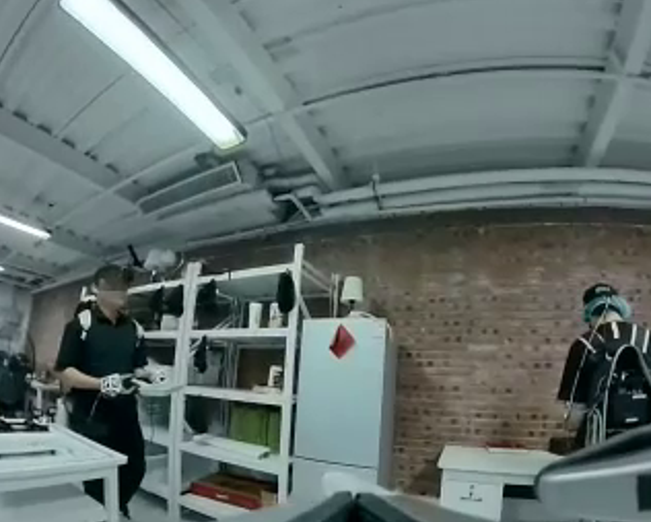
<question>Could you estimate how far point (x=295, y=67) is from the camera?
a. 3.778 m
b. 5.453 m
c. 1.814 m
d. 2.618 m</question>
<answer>c. 1.814 m</answer>
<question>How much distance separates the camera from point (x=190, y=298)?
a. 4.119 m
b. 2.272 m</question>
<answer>b. 2.272 m</answer>
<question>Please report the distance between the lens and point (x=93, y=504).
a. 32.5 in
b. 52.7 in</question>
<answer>a. 32.5 in</answer>
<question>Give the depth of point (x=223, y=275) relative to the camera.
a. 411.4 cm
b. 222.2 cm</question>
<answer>b. 222.2 cm</answer>
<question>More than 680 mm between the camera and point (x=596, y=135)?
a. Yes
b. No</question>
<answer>a. Yes</answer>
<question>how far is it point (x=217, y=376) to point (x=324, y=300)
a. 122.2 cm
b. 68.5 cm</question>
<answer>a. 122.2 cm</answer>
